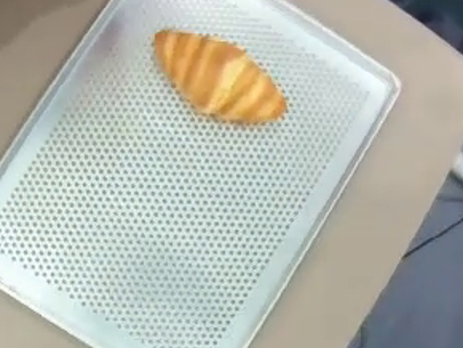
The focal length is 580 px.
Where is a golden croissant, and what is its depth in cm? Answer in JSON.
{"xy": [211, 71], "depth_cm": 53.1}
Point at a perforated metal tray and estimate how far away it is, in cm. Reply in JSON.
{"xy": [150, 225], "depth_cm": 57.3}
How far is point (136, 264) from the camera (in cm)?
57.2
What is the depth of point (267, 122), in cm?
58.2
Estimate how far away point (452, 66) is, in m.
0.604
